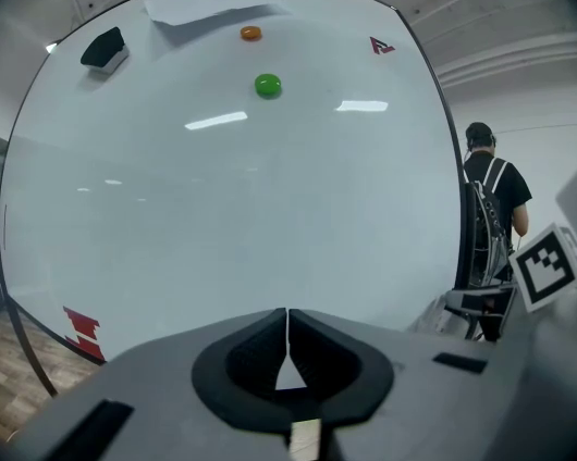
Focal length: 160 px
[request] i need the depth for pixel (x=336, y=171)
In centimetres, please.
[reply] 17.4 cm
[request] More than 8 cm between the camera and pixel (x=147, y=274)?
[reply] Yes
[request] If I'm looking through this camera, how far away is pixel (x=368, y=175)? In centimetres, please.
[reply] 18.0 cm
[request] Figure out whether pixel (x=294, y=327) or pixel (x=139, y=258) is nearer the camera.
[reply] Pixel (x=294, y=327)
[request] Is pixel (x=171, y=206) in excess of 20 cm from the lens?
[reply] No
